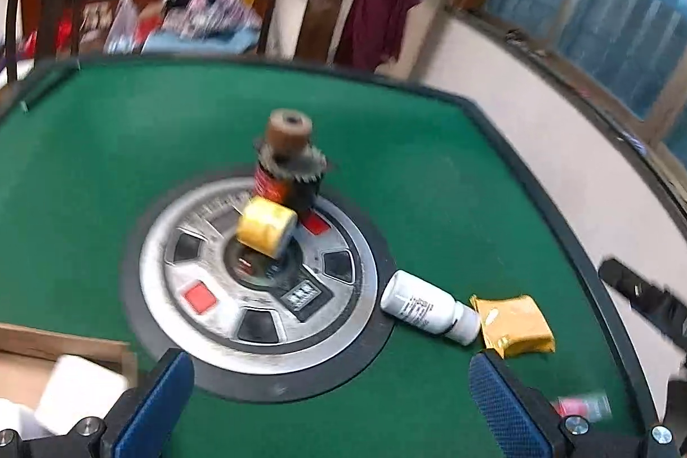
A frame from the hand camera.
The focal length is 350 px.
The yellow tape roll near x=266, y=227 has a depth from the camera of 10 inches.
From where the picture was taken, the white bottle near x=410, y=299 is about 10 inches away.
